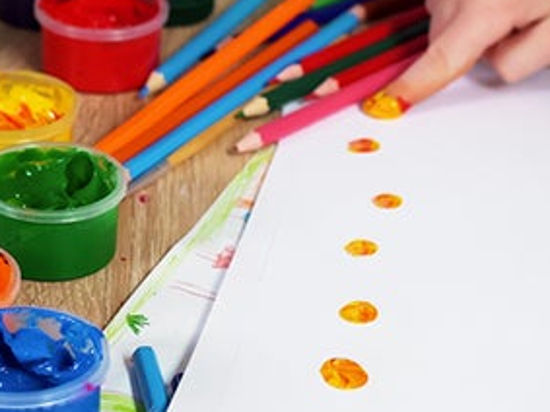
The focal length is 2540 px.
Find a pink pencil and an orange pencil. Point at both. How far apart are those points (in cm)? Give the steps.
Pink pencil: pixel (319, 109), depth: about 75.3 cm
Orange pencil: pixel (206, 70), depth: about 76.2 cm
Offset in the image plane: about 3.5 cm
Depth offset = 76.2 - 75.3 = 0.9 cm
Total distance = sqrt(offset in the image plane^2 + depth offset^2) = sqrt(3.5^2 + 0.9^2) = 3.6 cm
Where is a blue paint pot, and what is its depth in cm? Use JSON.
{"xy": [22, 387], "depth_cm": 61.8}
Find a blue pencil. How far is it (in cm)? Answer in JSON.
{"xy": [240, 94], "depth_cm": 75.5}
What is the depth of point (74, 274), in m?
0.683
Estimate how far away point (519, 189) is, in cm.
71.7
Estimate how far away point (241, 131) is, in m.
0.752
